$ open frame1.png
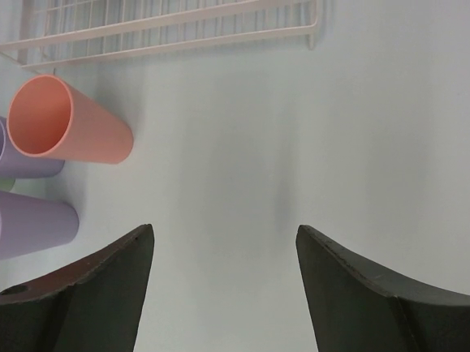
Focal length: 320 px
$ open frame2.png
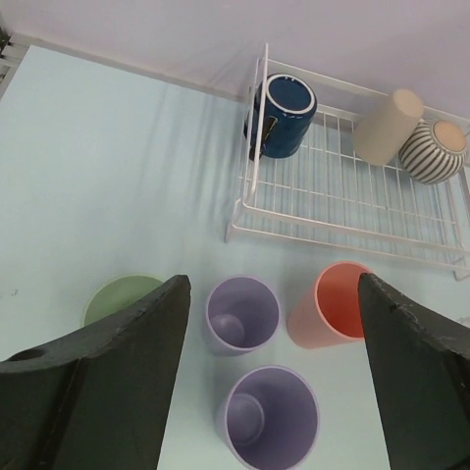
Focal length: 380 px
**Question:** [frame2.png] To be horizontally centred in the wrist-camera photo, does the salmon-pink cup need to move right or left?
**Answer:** left

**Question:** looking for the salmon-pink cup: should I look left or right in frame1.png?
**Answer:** left

